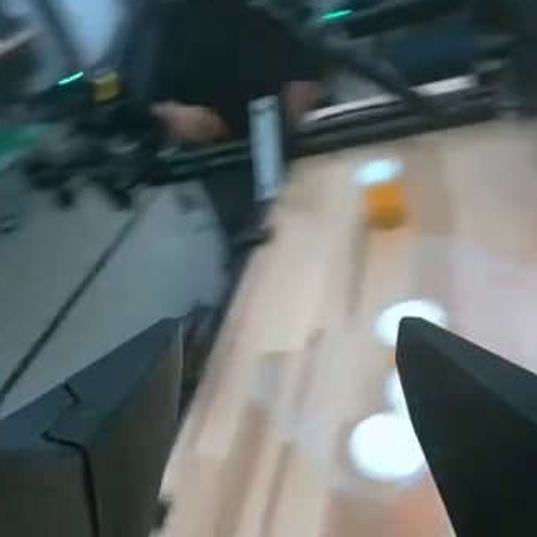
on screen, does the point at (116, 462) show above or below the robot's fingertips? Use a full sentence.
In the photo, the point at (116, 462) is below the robot's fingertips.
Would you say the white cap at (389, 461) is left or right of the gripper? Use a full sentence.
To bring the tool in line with the white cap at (389, 461), nudge it right.
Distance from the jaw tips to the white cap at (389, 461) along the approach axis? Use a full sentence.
For the fingertips to be even with the white cap at (389, 461), the arm must advance 7.9 in.
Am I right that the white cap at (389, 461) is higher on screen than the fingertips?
No.
